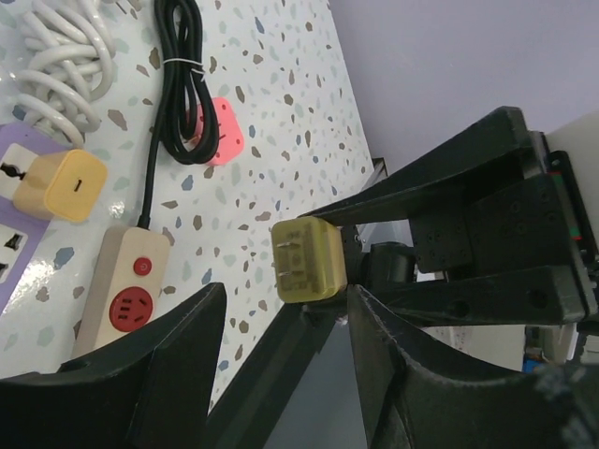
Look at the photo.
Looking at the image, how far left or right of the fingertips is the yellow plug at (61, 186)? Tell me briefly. Roughly 0.136 m left.
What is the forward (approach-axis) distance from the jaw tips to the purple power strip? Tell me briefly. Close to 0.116 m.
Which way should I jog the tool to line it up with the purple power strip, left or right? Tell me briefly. My answer: left.
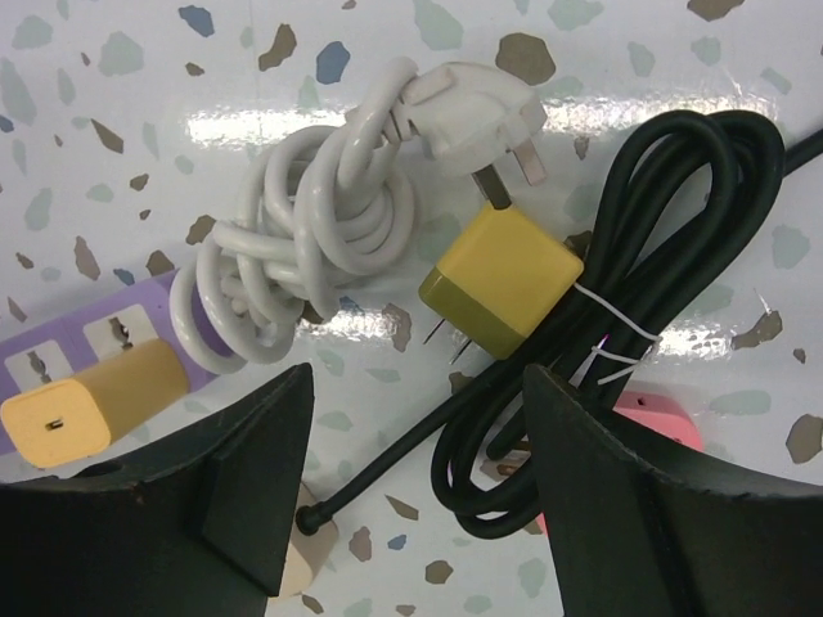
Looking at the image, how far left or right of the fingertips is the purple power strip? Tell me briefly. Roughly 0.148 m left.
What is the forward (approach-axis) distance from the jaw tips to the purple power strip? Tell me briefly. Close to 0.047 m.
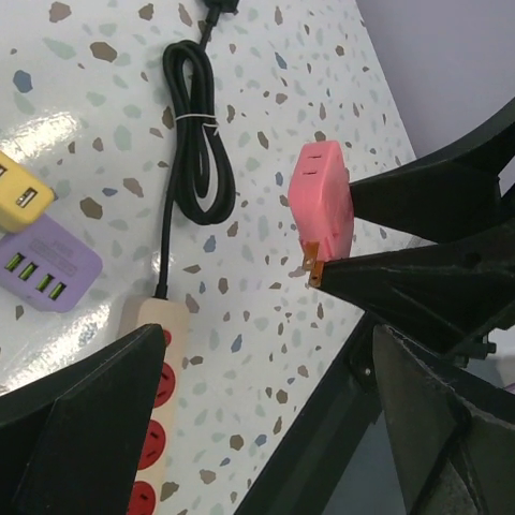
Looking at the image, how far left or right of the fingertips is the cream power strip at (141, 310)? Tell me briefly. Roughly 0.106 m left.
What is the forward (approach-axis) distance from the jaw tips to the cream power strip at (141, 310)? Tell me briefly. Close to 0.106 m.
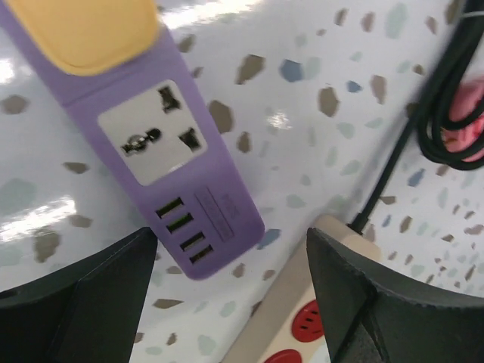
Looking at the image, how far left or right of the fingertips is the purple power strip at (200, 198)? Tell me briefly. Roughly 0.013 m left.
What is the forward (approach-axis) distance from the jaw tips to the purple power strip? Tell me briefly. Close to 0.006 m.
